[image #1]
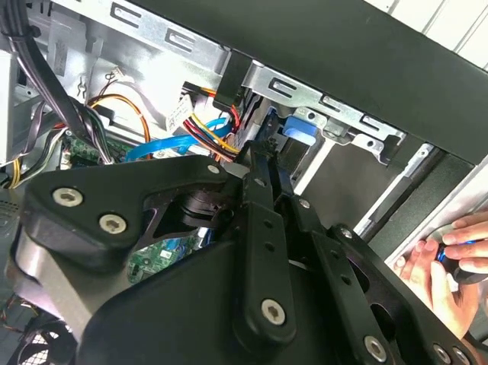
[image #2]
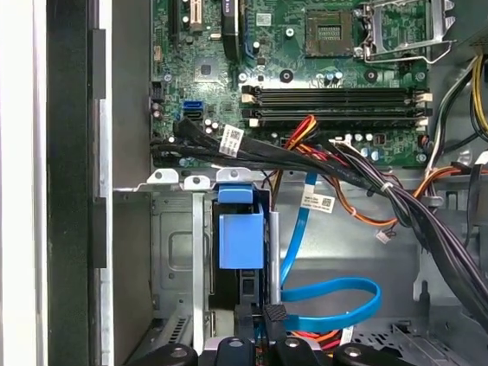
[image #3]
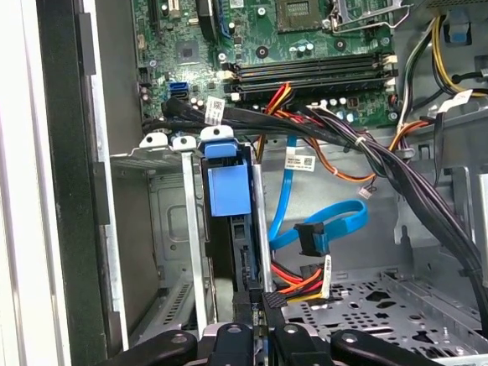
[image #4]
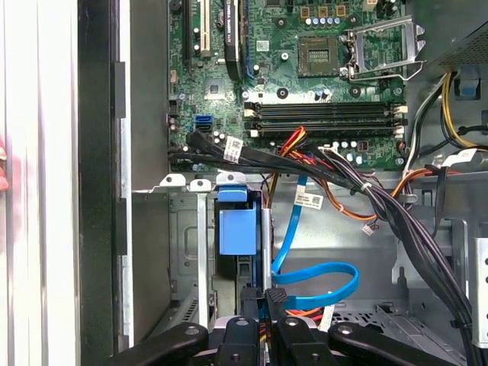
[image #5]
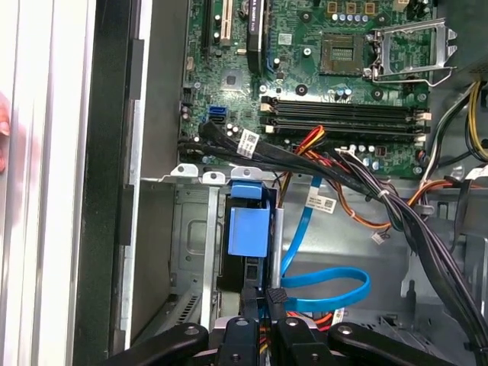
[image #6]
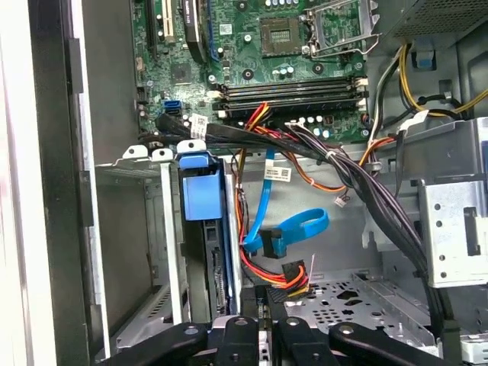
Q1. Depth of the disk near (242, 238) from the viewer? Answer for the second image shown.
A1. 16.3 cm

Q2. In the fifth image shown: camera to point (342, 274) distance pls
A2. 20.2 cm

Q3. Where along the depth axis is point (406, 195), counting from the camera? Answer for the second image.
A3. 24.2 cm

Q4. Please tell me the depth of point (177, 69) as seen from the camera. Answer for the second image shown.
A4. 30.5 cm

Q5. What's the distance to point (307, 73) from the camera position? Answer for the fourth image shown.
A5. 31.3 cm

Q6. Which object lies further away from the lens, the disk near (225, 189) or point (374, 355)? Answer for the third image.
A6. the disk near (225, 189)

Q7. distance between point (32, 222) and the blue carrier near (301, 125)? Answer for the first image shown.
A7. 11.9 cm

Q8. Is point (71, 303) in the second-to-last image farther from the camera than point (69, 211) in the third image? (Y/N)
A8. Y

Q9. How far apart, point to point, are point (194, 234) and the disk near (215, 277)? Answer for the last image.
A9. 2.9 cm

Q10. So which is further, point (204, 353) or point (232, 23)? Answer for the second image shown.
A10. point (232, 23)

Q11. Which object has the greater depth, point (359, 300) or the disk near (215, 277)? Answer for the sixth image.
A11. point (359, 300)

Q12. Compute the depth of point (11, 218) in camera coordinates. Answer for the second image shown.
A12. 32.2 cm

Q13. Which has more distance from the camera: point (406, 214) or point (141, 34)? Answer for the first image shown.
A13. point (406, 214)

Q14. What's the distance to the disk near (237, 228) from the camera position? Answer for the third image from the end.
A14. 17.5 cm

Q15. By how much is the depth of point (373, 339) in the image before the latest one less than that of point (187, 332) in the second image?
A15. 17.1 cm

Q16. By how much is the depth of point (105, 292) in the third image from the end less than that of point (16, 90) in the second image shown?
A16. 16.4 cm

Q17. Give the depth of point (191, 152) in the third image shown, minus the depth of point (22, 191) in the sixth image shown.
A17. -16.4 cm

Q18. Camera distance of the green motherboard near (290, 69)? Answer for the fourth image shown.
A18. 31.6 cm

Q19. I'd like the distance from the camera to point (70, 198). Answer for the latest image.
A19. 16.4 cm

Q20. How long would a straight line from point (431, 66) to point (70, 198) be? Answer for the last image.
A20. 37.1 cm

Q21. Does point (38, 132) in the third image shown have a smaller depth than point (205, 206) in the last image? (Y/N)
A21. N

